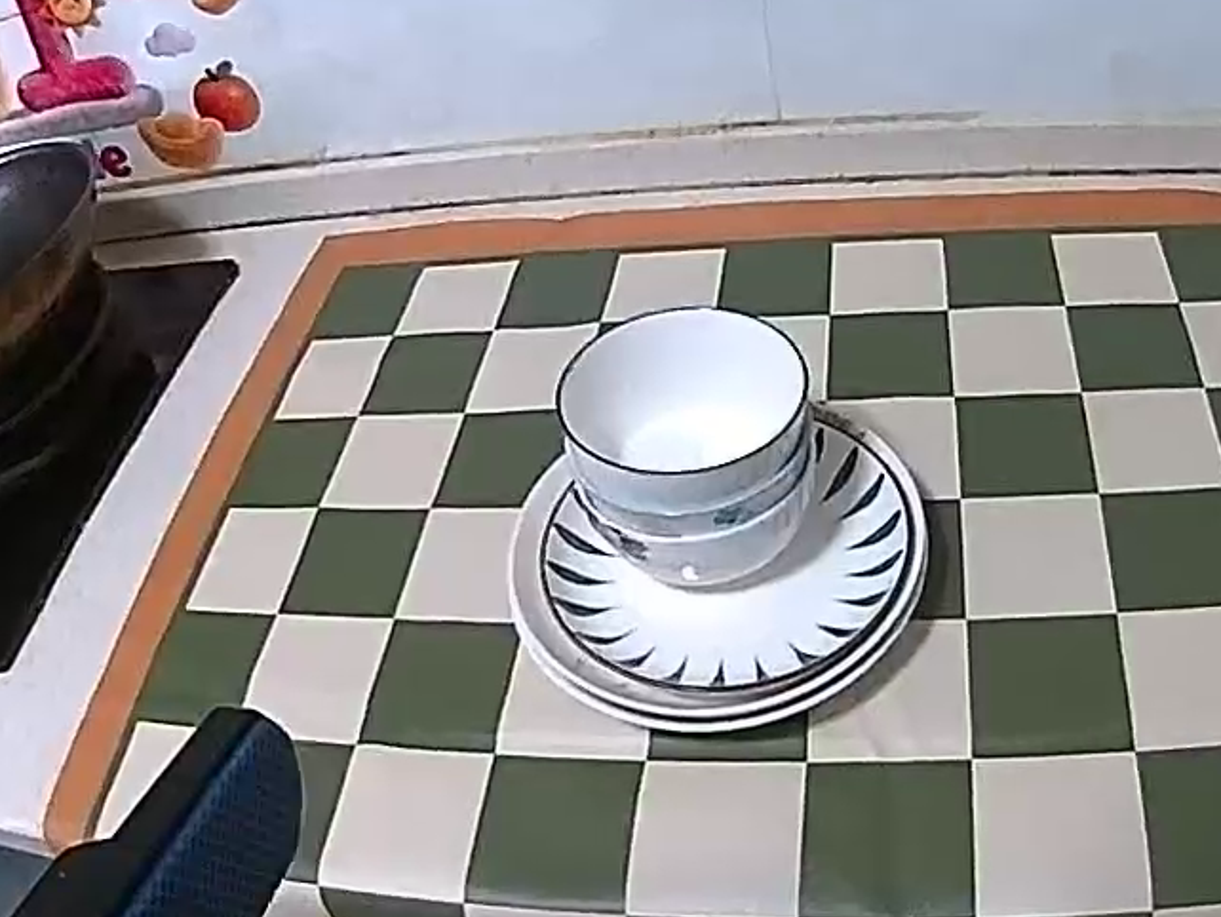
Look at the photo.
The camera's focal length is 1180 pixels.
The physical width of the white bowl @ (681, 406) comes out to 113 mm.
